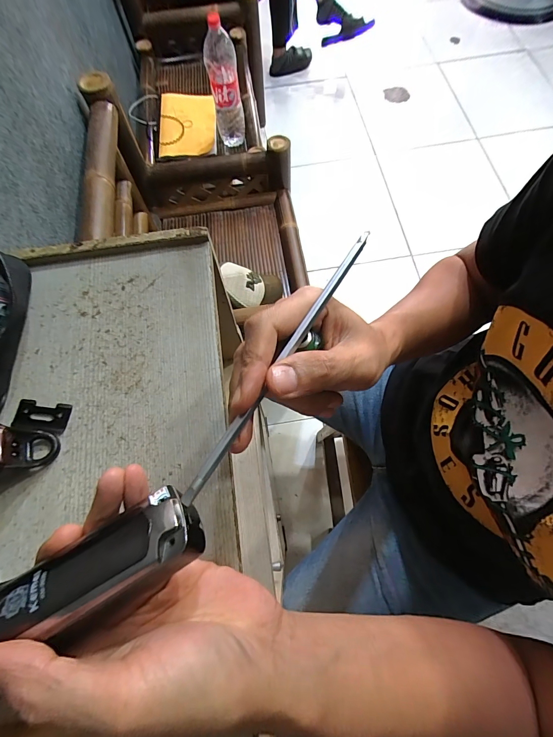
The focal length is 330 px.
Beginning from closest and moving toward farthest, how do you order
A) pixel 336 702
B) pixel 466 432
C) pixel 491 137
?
1. pixel 336 702
2. pixel 466 432
3. pixel 491 137

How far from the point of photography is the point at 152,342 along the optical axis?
0.268m

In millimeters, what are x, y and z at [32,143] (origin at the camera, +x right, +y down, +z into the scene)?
(-452, -416, 609)

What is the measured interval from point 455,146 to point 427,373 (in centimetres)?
168.2

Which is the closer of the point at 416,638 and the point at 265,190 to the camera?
the point at 416,638

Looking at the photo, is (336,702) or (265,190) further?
(265,190)

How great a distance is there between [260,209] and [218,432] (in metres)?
1.011

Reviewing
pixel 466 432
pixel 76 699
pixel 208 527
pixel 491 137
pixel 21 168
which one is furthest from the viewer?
pixel 491 137

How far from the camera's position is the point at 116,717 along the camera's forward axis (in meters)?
0.121

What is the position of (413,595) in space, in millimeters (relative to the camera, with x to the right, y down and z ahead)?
(186, 307, 446)

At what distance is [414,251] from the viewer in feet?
5.781

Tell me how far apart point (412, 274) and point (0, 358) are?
4.801 ft

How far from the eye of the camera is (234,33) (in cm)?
128.3

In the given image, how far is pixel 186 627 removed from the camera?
149mm

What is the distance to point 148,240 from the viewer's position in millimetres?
292

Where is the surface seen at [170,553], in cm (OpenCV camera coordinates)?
(-4.8, 8.4, 14.9)

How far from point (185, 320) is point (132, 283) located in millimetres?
62

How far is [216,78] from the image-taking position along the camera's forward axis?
97.3cm

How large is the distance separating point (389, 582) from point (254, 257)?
89.2 centimetres

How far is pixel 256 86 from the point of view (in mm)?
1762

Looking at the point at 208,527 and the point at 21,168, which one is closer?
the point at 208,527

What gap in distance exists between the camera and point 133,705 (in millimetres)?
123

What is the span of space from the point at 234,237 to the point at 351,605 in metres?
0.985
